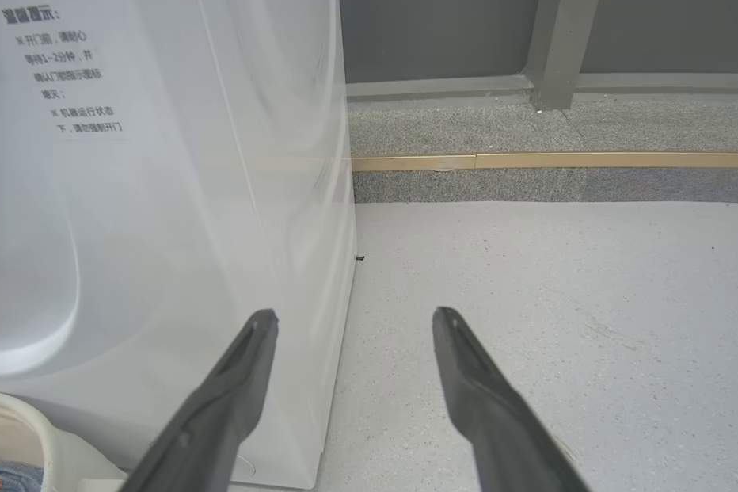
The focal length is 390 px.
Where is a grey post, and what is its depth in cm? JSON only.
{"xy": [556, 51], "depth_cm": 87.6}
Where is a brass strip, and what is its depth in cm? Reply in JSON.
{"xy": [415, 162], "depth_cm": 85.9}
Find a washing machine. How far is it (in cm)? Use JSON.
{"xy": [101, 190], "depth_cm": 18.1}
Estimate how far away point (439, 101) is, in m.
1.031
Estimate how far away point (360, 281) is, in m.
0.717
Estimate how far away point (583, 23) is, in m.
0.836
